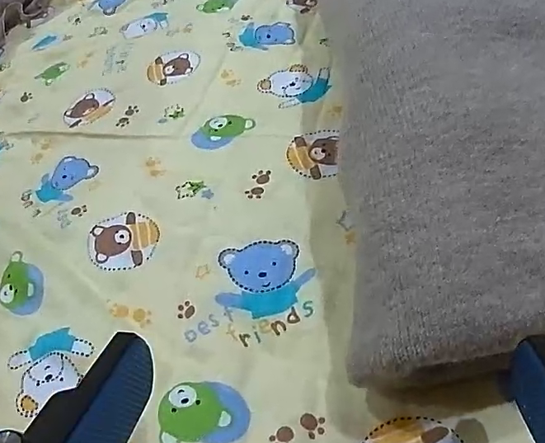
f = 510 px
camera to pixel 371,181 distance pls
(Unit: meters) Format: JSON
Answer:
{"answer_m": 0.143}
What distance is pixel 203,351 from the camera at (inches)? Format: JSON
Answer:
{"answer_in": 6.2}
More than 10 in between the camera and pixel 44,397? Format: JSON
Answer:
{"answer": false}
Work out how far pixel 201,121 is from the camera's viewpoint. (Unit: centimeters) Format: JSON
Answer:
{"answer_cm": 24.2}
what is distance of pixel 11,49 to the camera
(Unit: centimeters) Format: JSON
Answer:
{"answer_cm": 33.4}
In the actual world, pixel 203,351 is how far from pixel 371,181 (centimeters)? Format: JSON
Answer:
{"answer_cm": 7.5}
